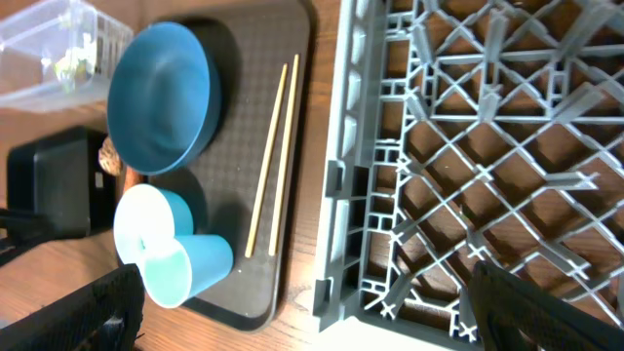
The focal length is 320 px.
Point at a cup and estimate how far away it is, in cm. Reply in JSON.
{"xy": [152, 214], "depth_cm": 45.0}
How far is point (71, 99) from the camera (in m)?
0.534
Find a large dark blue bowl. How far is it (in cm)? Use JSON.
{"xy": [166, 89], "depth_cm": 47.1}
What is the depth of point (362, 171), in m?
0.313
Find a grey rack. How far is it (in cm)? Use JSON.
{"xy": [375, 25], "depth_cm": 29.7}
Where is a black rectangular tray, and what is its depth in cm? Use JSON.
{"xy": [252, 34], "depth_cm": 40.7}
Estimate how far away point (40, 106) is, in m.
0.585
